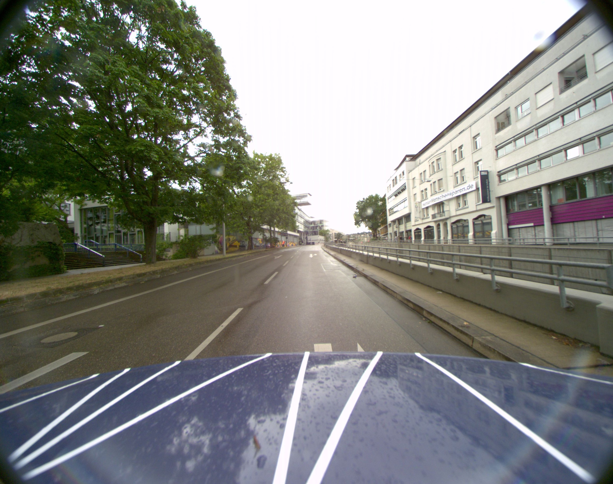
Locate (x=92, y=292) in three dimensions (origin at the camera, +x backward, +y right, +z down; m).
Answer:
(-7.74, -7.74, 1.73)

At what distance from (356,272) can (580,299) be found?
25.1 feet

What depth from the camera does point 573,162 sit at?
18142mm

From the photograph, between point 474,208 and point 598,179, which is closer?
point 598,179

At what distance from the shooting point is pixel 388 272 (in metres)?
8.73

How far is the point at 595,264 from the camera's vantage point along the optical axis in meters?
8.44

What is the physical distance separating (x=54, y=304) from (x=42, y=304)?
0.98 ft

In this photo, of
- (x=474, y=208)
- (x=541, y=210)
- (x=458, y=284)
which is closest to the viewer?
(x=458, y=284)

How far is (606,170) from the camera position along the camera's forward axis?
1689 cm

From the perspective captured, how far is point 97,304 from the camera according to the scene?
659 cm

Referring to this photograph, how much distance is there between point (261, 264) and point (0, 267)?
565 inches

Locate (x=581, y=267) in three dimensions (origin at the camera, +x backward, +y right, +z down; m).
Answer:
(-8.86, 11.28, 0.95)

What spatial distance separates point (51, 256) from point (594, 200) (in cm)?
4067

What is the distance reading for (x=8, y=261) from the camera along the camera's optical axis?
12.5 m

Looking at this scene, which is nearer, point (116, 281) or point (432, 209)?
point (116, 281)

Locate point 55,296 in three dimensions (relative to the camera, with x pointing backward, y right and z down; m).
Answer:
(-6.93, -8.13, 1.67)

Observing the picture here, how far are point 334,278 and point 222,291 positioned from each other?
4580 millimetres

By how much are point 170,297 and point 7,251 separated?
1387 cm

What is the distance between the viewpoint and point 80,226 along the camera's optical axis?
3533 cm

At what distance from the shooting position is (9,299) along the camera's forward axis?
249 inches

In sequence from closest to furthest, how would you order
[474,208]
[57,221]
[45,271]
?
[45,271], [474,208], [57,221]

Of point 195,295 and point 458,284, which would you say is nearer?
point 458,284

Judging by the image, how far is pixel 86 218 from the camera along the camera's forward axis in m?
35.6
